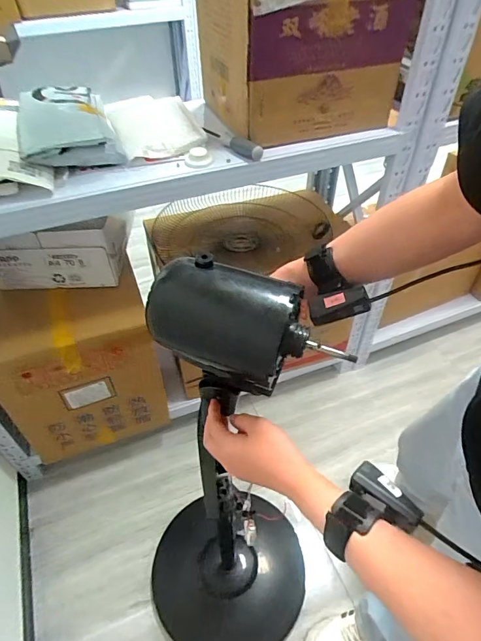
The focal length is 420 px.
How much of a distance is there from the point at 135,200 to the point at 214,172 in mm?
174

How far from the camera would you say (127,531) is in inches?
48.61

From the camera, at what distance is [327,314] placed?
0.489 m

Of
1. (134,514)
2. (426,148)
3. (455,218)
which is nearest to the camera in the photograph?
(455,218)

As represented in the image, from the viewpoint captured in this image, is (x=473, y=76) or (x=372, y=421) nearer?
(x=473, y=76)

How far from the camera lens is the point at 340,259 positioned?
1.609 ft

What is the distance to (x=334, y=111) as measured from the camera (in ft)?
3.100

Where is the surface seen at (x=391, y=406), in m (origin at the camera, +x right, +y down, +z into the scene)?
(0.549, 0.314, 1.520)

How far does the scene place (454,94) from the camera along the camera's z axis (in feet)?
3.027

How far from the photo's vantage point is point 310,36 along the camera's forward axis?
0.813 metres

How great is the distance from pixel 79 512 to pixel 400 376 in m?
1.226

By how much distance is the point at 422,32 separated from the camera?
0.791 m

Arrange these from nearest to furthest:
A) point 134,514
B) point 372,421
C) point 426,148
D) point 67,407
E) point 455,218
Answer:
point 455,218 → point 426,148 → point 67,407 → point 134,514 → point 372,421

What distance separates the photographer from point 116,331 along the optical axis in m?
1.003

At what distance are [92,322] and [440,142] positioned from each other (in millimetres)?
933

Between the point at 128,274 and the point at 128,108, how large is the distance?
48.0 centimetres

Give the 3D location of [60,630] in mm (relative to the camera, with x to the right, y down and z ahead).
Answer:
(-466, 803, 1085)

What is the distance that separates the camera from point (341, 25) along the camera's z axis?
2.650 feet

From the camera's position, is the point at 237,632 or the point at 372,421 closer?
the point at 237,632

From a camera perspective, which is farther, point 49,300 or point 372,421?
point 372,421

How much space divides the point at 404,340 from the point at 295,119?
1.027 meters

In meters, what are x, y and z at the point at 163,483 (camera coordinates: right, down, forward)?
(-0.247, 0.525, 1.349)

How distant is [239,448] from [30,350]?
74.2cm
